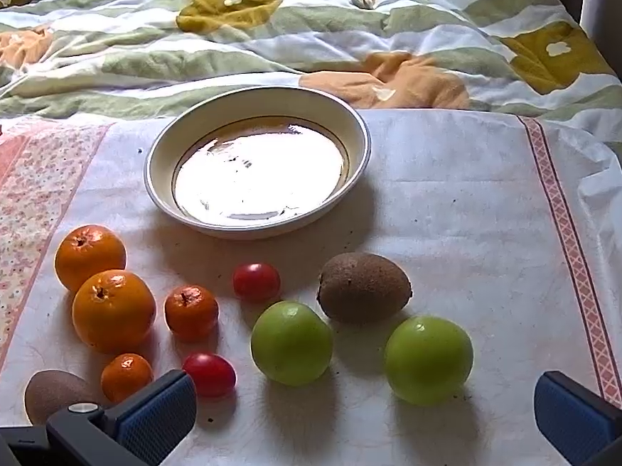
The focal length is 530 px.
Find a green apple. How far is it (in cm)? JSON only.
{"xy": [426, 351], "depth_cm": 30.5}
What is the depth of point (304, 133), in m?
0.500
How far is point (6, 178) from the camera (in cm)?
48.7
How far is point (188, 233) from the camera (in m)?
0.429
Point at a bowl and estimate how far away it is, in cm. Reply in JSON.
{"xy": [256, 161], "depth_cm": 47.9}
